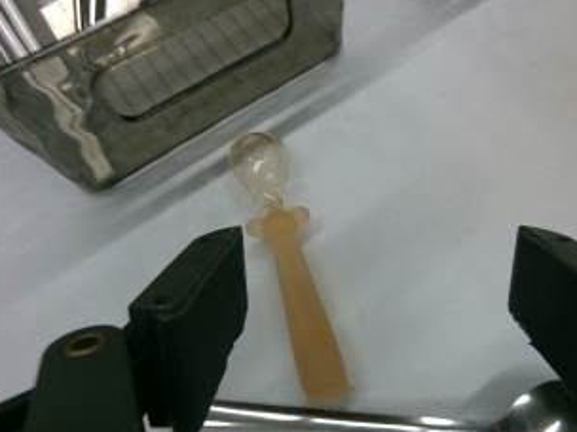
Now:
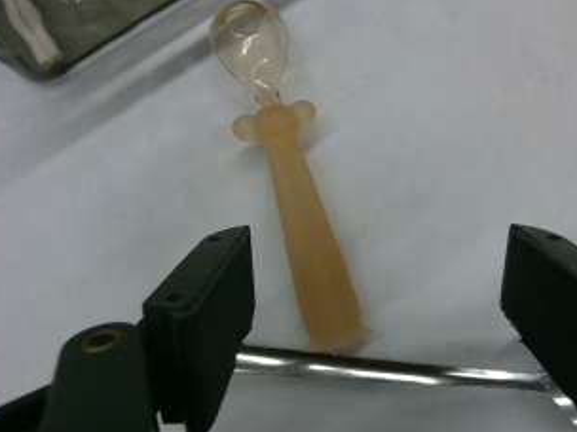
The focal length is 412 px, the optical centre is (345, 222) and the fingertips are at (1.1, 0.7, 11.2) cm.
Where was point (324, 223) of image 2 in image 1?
[316, 299]
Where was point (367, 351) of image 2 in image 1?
[354, 407]
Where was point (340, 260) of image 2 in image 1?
[329, 328]
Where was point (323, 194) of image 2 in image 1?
[316, 278]
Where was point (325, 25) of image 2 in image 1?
[317, 148]
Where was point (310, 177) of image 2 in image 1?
[305, 264]
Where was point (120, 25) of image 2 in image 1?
[160, 150]
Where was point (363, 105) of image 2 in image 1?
[346, 208]
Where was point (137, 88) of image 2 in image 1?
[170, 196]
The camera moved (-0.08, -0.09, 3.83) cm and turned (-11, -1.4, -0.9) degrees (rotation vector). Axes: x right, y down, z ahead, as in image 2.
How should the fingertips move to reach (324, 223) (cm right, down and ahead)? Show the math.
Same point in image 1: (316, 299)
Lens distortion: small
Without the rotation = (316, 299) rotated by (11, 1.4, 0.9) degrees = (326, 219)
Shift in y = 219 - 223 = -4 px, too small to triangulate
Depth ~ 13.0 cm
Right of the camera = (x - centre x) * depth / focal length = (324 - 345) * 13.0 / 412 = -0.7 cm
Down from the camera = (y - centre y) * depth / focal length = (223 - 222) * 13.0 / 412 = 0.0 cm
Offset = (right, down, depth) - fingertips = (-0.7, 0.0, 13.0) - (1.1, 0.7, 11.2) = (-1.8, -0.7, 1.8) cm
Between the fingers? no
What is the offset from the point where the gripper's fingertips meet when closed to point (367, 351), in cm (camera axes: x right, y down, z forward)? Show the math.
Same point in image 1: (354, 407)
Lens distortion: small
Without the rotation = (354, 407) rotated by (11, 1.4, 0.9) degrees = (361, 319)
Shift in y = 319 - 351 = -32 px
Pixels from centre = 319 - 222 = 97 px
Depth = (focal length * move down - pixels from centre * move ahead) / shift = (412 * (-0.09) - 97 * 3.83) / (-32) = (-37.08 - 371.51) / (-32) = -408.59 / (-32) = 12.8 cm
Right of the camera = (x - centre x) * depth / focal length = (367 - 345) * 12.8 / 412 = 0.7 cm
Down from the camera = (y - centre y) * depth / focal length = (351 - 222) * 12.8 / 412 = 4.0 cm
Offset = (right, down, depth) - fingertips = (0.7, 4.0, 12.8) - (1.1, 0.7, 11.2) = (-0.4, 3.3, 1.6) cm
Between the fingers? no
